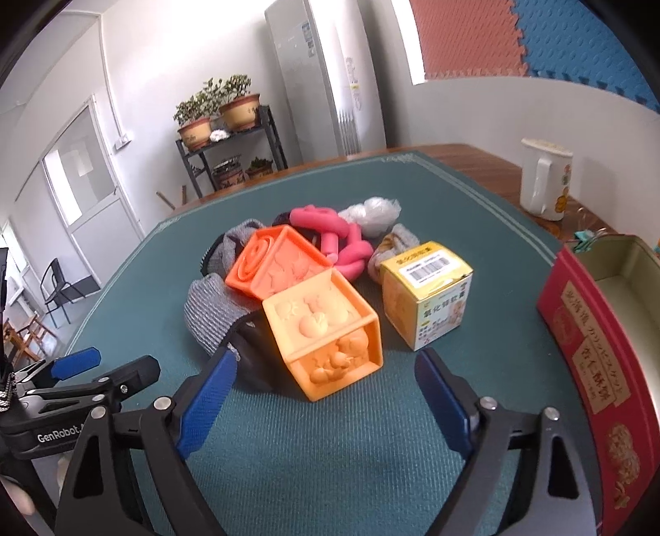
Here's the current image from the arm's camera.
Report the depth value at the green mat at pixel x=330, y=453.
12.2 cm.
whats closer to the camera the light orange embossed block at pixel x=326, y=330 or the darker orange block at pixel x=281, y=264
The light orange embossed block.
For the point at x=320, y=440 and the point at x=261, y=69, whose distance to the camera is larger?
The point at x=261, y=69.
